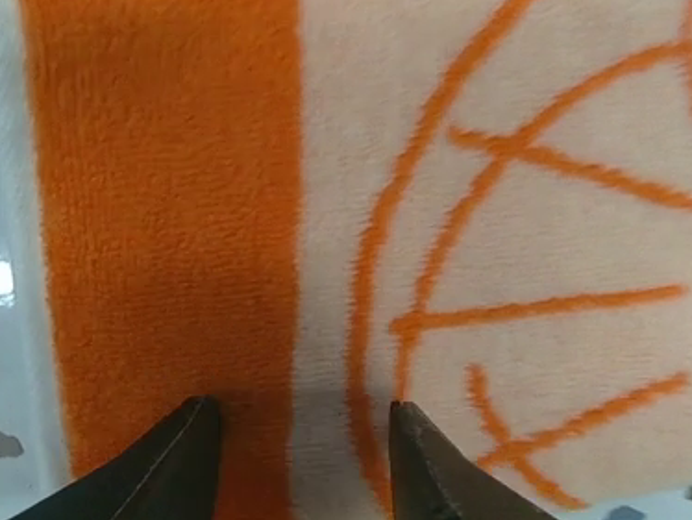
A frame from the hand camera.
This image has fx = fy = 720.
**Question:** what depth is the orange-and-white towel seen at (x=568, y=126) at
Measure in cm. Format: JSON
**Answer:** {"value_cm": 16.0}

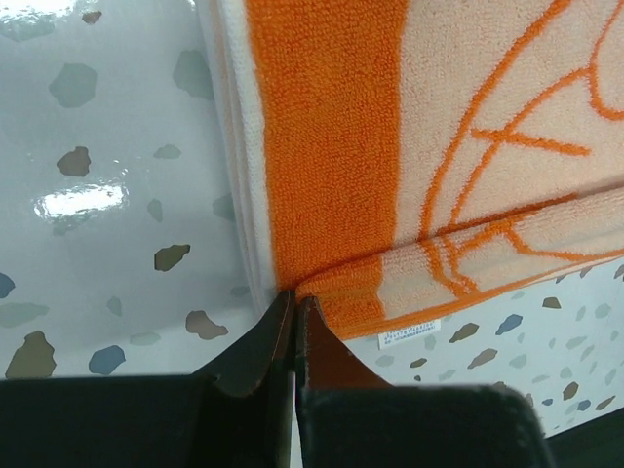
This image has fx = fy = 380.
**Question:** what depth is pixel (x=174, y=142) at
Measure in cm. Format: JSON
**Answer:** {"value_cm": 12.7}

